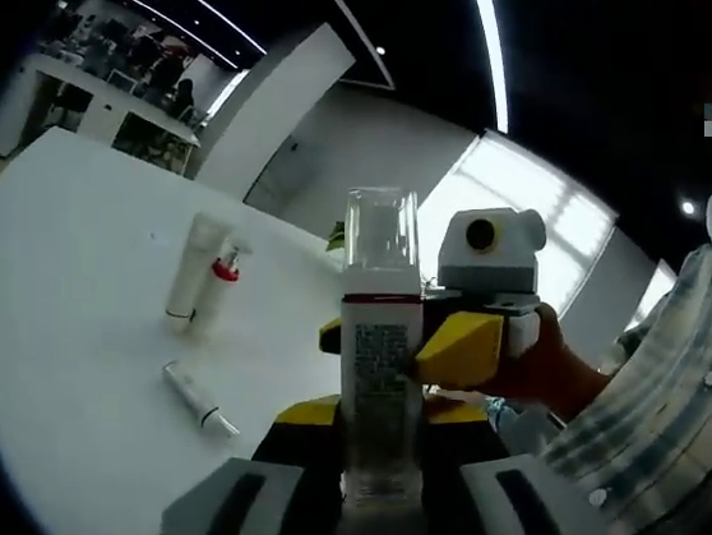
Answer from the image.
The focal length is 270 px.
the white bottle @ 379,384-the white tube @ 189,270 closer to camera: The white bottle.
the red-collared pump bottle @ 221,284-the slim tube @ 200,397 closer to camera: The slim tube.
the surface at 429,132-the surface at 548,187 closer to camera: The surface at 548,187.
